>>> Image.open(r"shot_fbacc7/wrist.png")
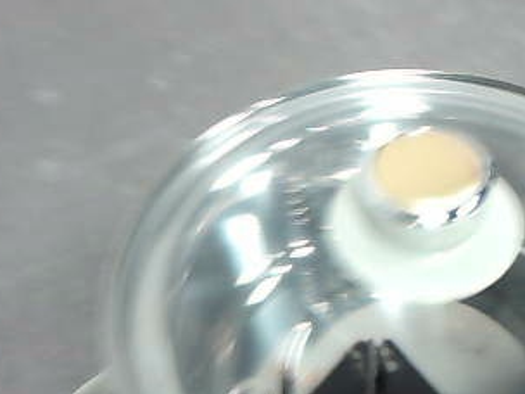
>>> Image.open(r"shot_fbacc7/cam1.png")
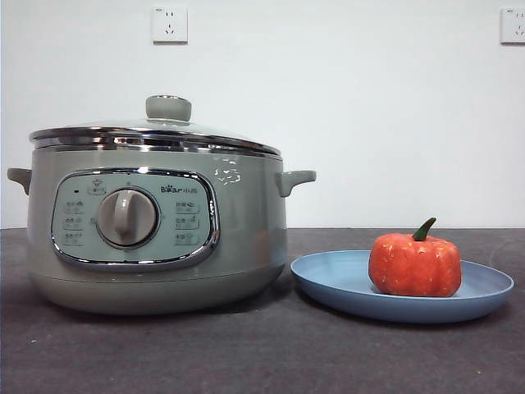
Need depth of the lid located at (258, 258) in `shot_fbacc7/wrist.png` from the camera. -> I'd estimate 34.4 cm.
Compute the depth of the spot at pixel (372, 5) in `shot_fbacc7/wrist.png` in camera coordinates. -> 63.7 cm or so.
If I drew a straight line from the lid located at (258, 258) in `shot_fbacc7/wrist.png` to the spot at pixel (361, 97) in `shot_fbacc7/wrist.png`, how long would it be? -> 9.5 cm
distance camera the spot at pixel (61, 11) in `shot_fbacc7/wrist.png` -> Estimated at 68.4 cm.
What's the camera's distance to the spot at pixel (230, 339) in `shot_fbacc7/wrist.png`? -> Its depth is about 31.9 cm.
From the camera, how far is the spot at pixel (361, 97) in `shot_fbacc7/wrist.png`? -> I'd say 37.6 cm.
